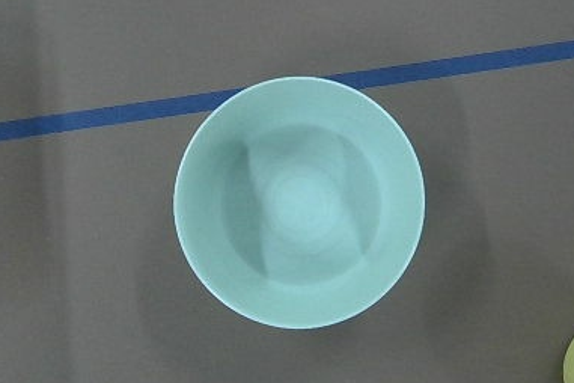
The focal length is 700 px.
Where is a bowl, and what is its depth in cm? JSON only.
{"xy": [299, 190], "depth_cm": 37.1}
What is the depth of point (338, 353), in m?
0.363
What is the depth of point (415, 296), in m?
0.368
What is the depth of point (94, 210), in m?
0.369
